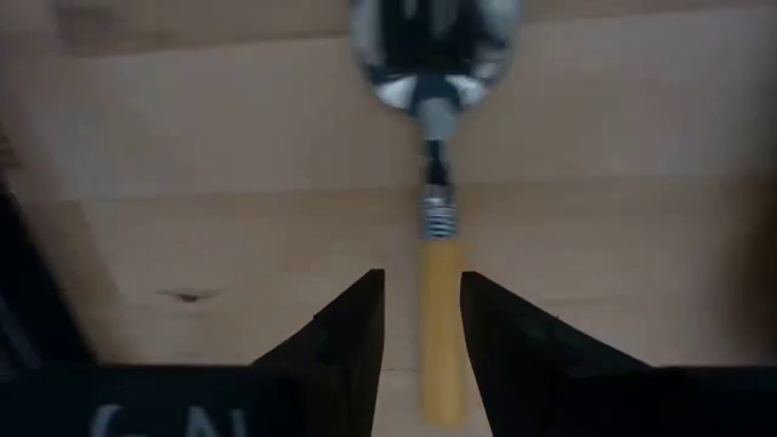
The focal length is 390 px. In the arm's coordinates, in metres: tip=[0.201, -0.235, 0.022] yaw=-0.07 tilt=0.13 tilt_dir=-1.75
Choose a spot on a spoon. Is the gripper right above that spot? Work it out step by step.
Spoon: pixel (440, 231)
Where the gripper would land: (420, 227)
Gap right in the picture ≈ 0.007 m
Gap up in the picture ≈ -0.002 m
Picture right, in the arm's axes = (cos(yaw), sin(yaw)) = (cos(-0.07), sin(-0.07)) = (0.998, -0.070)
Picture up, in the arm's axes = (-sin(yaw), cos(yaw)) = (0.070, 0.998)
Move = gap right · picture right + gap up · picture up = 0.007 · (0.998, -0.070) + (-0.002) · (0.070, 0.998) = (0.007, -0.002) m
Goal = tip + move = (0.201, -0.235) + (0.007, -0.002) = (0.208, -0.237) m
Length of the move = √(0.007² + (-0.002)²) = 0.007 m
Lined up (within 0.02 m)? 0.007 < 0.02, so yes
